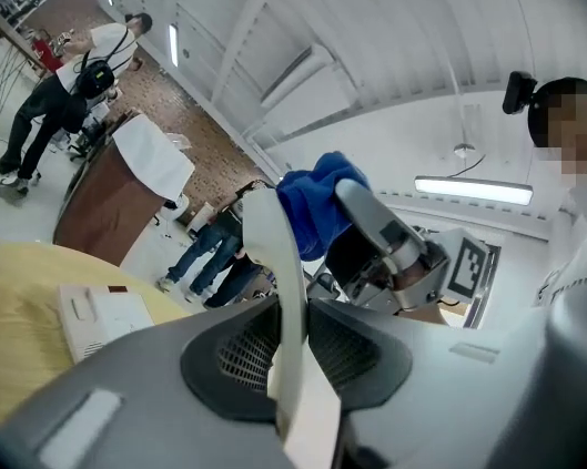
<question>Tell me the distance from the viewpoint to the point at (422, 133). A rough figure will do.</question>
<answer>142cm, roughly.</answer>
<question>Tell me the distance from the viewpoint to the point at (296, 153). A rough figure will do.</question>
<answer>337cm, roughly.</answer>
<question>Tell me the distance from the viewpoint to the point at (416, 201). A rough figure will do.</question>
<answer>227cm, roughly.</answer>
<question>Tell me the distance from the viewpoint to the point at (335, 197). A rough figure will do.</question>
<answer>15cm, roughly.</answer>
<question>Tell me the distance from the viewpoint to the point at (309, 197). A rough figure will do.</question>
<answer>14cm, roughly.</answer>
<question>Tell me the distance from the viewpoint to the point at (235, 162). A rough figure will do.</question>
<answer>387cm, roughly.</answer>
